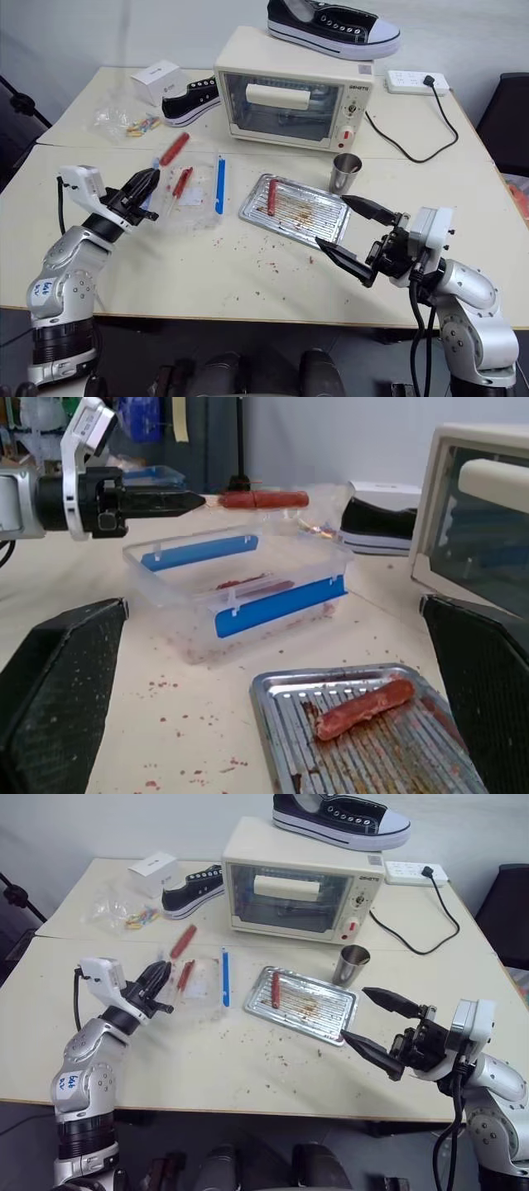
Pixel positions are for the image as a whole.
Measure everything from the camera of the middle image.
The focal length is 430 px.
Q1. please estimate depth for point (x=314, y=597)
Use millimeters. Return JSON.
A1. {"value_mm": 408}

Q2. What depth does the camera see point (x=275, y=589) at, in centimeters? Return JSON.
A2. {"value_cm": 37.4}

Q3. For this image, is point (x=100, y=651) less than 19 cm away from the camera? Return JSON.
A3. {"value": true}

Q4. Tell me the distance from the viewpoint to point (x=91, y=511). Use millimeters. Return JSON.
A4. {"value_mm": 349}

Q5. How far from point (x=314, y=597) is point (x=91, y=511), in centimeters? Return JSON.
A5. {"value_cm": 21.1}

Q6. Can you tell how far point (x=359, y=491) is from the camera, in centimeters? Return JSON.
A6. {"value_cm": 73.2}

